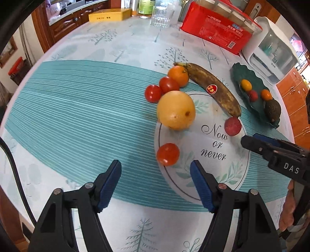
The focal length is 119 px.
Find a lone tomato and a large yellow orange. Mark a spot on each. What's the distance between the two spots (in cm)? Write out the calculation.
Lone tomato: at (167, 154), depth: about 14.0 cm
Large yellow orange: at (176, 109), depth: about 13.8 cm
Gap across the image: about 5.4 cm
Depth gap = 14.0 - 13.8 = 0.2 cm
Straight-line distance = sqrt(gap across the image^2 + depth gap^2) = sqrt(5.4^2 + 0.2^2) = 5.4 cm
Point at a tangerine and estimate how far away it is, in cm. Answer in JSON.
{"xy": [178, 76], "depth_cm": 18.5}
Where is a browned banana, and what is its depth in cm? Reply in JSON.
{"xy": [215, 91], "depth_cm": 19.6}
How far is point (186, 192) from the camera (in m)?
0.148
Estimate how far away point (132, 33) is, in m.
0.276
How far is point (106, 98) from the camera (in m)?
0.180
